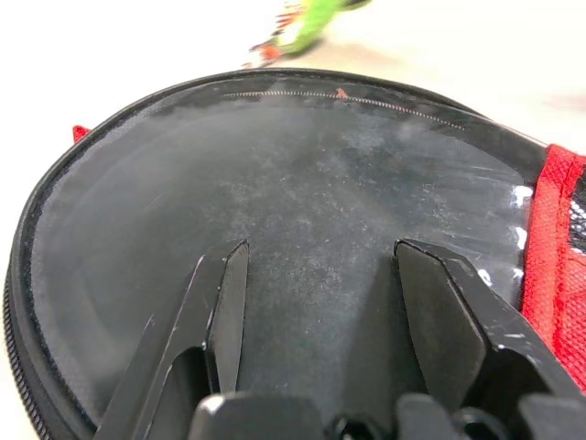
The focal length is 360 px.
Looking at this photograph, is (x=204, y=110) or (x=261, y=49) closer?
(x=204, y=110)

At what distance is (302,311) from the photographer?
0.336ft

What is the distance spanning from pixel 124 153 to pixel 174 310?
110 millimetres

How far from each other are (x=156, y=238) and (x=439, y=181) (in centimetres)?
10.6

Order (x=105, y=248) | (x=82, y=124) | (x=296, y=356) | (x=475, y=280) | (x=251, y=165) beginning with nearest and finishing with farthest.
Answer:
1. (x=475, y=280)
2. (x=296, y=356)
3. (x=105, y=248)
4. (x=251, y=165)
5. (x=82, y=124)

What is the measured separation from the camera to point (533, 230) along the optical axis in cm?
11.6

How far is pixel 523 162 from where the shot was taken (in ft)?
0.454

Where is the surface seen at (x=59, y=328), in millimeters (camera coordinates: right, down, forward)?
(-62, 28, 96)

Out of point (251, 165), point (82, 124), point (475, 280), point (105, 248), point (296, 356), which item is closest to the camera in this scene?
point (475, 280)

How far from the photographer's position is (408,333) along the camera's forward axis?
0.315 ft

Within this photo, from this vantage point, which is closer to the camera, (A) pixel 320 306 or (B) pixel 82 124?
(A) pixel 320 306

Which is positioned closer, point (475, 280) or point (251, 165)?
point (475, 280)

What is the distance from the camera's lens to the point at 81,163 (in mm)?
148

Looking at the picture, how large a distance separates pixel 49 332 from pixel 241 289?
5.2 cm

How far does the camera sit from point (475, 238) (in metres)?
0.117

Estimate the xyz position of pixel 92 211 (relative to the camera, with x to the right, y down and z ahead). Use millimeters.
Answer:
(-72, -5, 131)

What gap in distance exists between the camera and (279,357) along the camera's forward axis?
3.68 inches

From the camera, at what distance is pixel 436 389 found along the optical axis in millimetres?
77

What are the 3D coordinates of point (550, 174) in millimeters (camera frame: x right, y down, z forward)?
(95, -18, 130)

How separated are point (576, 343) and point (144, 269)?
120 millimetres

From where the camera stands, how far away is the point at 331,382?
0.089m

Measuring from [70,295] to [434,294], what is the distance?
3.93 inches
